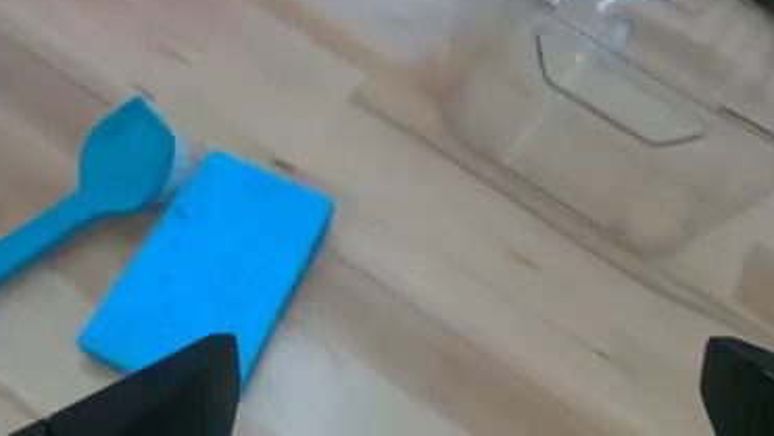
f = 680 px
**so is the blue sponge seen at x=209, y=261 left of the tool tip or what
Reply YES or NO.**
YES.

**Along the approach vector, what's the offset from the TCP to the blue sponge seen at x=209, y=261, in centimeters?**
18.5 centimetres.

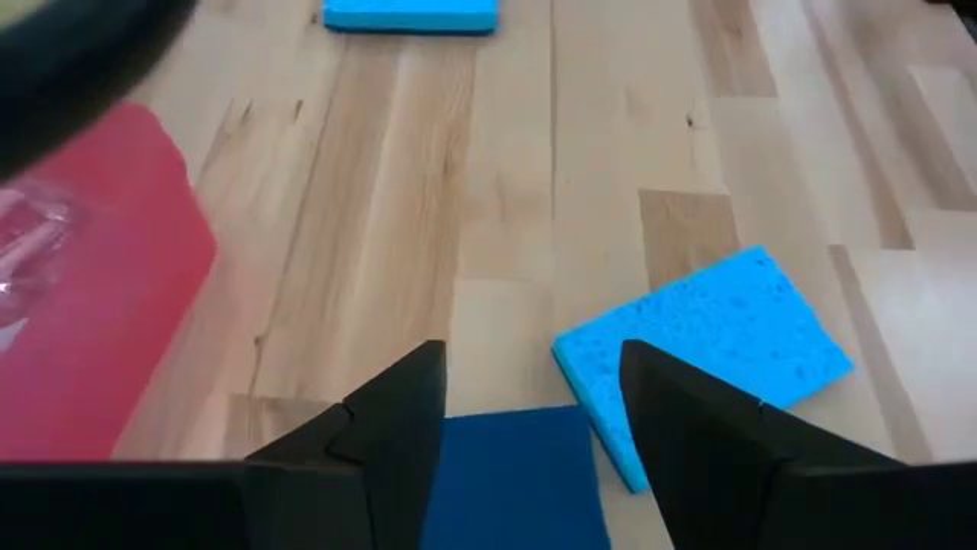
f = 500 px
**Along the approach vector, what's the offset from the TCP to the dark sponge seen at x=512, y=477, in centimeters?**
3.7 centimetres.

